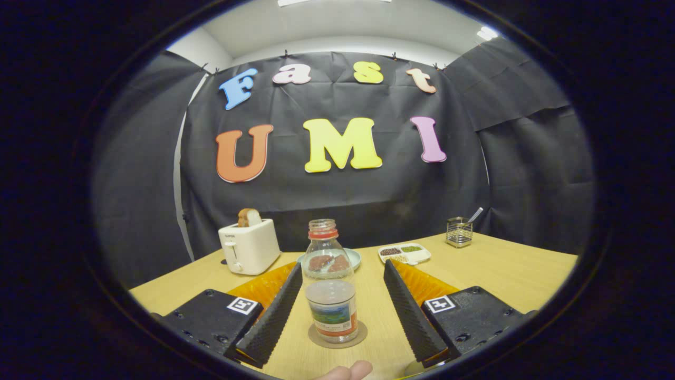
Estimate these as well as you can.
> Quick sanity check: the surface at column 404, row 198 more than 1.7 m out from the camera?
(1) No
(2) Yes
(1) No
